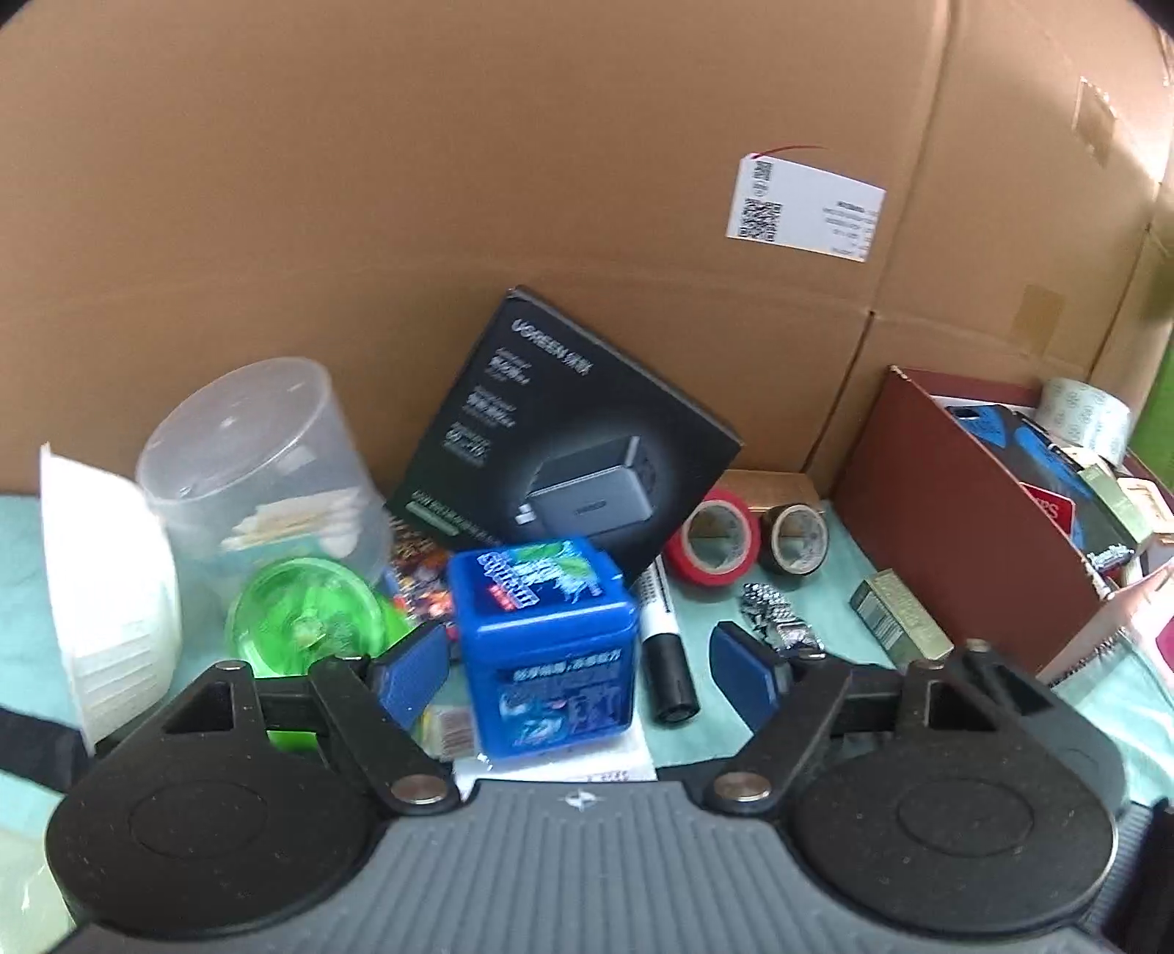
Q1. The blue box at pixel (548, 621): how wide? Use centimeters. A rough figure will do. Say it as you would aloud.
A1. Five centimetres.

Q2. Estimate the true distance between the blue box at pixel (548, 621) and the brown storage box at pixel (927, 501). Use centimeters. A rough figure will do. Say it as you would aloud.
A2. Twenty-two centimetres.

